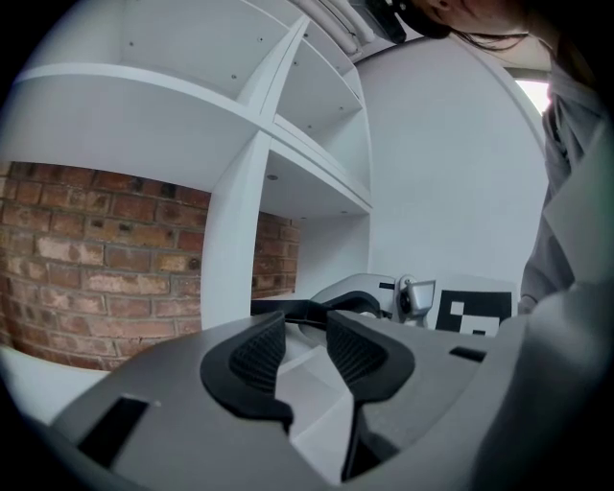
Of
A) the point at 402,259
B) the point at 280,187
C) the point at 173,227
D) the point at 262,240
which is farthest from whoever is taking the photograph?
the point at 402,259

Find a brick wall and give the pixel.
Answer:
[96,249]

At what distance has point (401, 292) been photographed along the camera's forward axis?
10.8 centimetres

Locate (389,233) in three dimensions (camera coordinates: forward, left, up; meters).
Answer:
(0.581, -0.366, 0.049)

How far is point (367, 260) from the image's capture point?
301mm

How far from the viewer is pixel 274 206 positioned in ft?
1.06

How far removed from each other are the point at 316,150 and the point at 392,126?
2.568 feet

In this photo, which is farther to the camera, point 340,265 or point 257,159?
point 340,265

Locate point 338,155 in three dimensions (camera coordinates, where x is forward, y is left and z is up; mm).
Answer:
(373, -92, 255)

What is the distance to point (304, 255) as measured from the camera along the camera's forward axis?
43.6 cm

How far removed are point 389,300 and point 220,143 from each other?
0.790 ft

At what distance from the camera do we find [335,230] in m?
0.36

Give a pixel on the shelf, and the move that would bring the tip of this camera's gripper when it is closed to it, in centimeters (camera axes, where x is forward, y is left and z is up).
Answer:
(231, 231), offset (1.6, 7.7, 6.6)

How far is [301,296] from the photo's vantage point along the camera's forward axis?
16.90 inches

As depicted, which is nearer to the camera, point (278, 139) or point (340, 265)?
point (278, 139)

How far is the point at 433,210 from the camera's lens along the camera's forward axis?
46.2 cm

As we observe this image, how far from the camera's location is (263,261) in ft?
1.54

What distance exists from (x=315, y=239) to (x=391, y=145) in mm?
652

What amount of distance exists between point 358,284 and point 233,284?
4.76 inches
